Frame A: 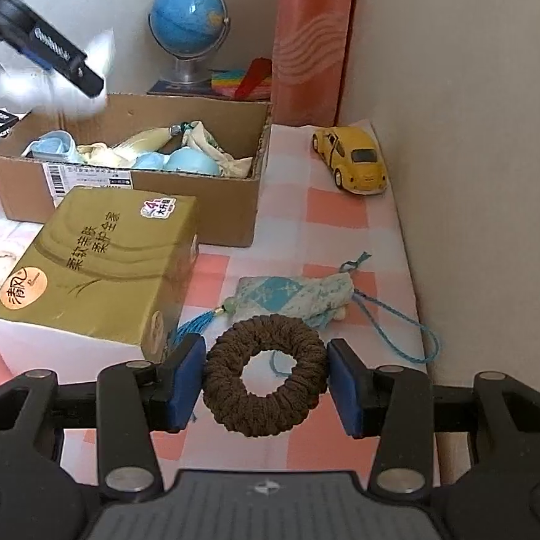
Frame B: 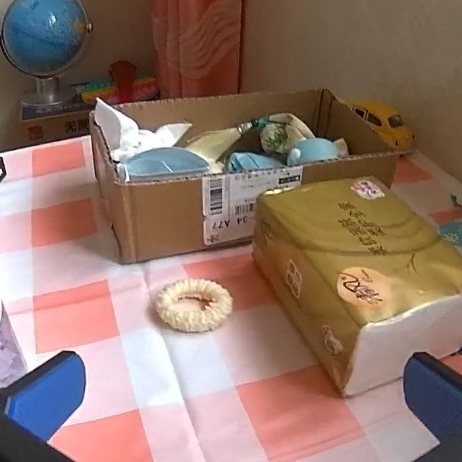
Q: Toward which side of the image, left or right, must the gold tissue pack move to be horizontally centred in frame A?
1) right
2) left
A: 1) right
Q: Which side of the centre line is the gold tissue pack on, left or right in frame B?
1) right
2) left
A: 1) right
